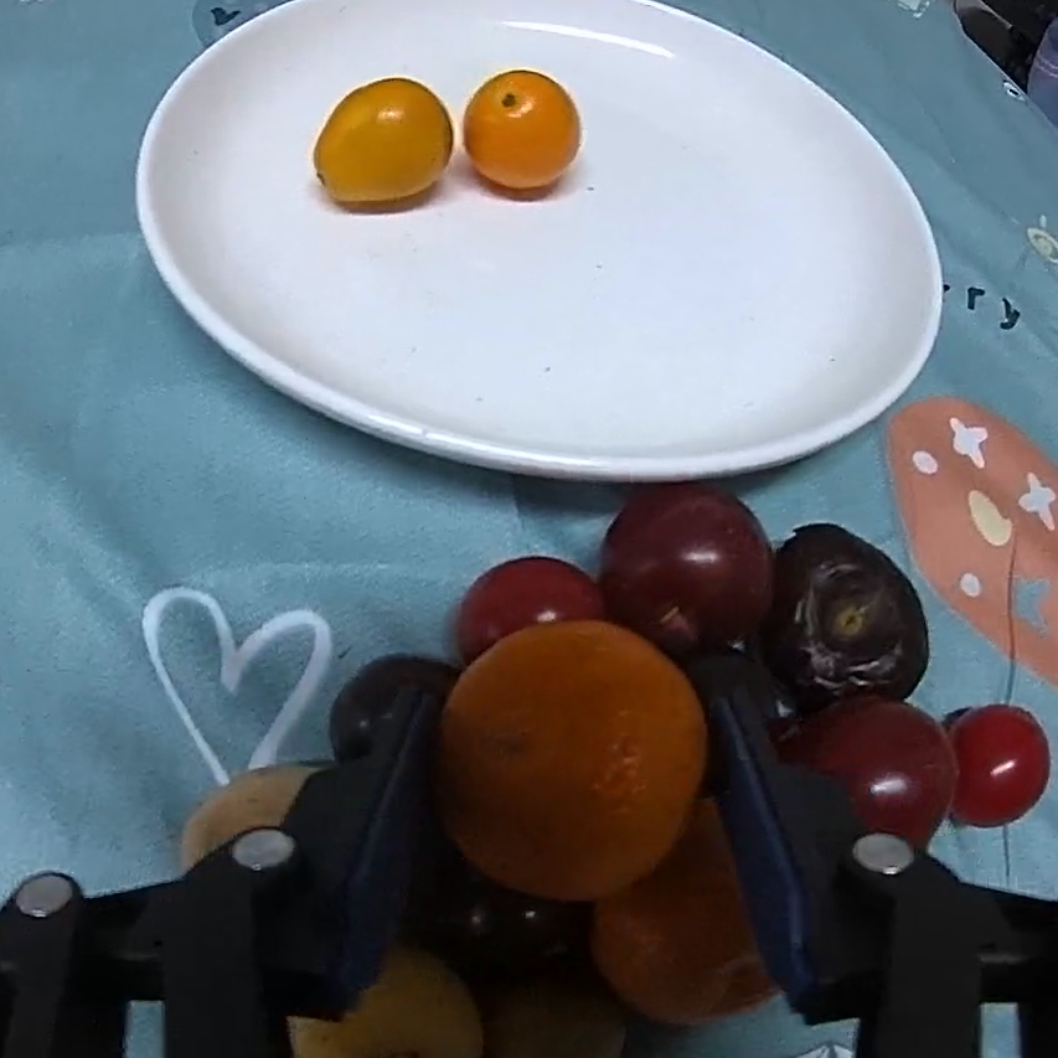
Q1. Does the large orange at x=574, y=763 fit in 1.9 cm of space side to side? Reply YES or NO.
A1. NO

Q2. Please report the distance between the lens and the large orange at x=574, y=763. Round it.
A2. From where the picture was taken, the large orange at x=574, y=763 is about 10 cm away.

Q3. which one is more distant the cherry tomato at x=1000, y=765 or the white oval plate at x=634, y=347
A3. When the cherry tomato at x=1000, y=765 and the white oval plate at x=634, y=347 are compared by camera distance, the farther is the white oval plate.

